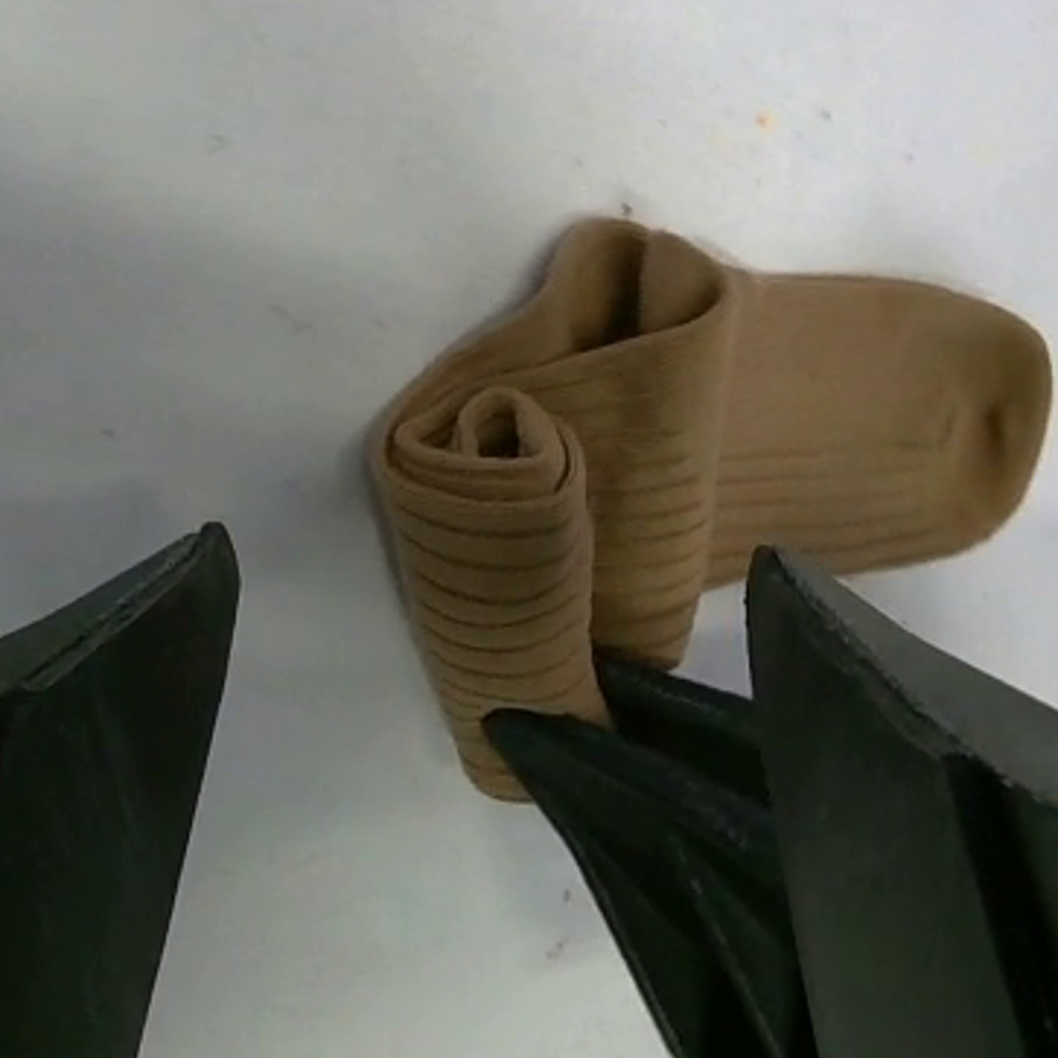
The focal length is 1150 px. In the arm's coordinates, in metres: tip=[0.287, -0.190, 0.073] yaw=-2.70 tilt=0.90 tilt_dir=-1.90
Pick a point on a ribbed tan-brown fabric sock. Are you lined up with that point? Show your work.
Ribbed tan-brown fabric sock: pixel (677, 409)
Spot straight below the gripper: (258, 451)
Gap right in the picture ≈ 0.072 m
Gap up in the picture ≈ 0.002 m
Picture right, in the arm's axes = (cos(yaw), sin(yaw)) = (cos(-2.70), sin(-2.70)) = (-0.904, -0.427)
Picture up, in the arm's axes = (-sin(yaw), cos(yaw)) = (0.427, -0.904)
Move = gap right × picture right + gap up × picture up = 0.072 × (-0.904, -0.427) + 0.002 × (0.427, -0.904) = (-0.064, -0.033) m
Goal = tip + move = (0.287, -0.190) + (-0.064, -0.033) = (0.223, -0.223) m
Length of the move = √((-0.064)² + (-0.033)²) = 0.072 m
Lined up (within 0.02 m)? 0.072 ≥ 0.02, so no
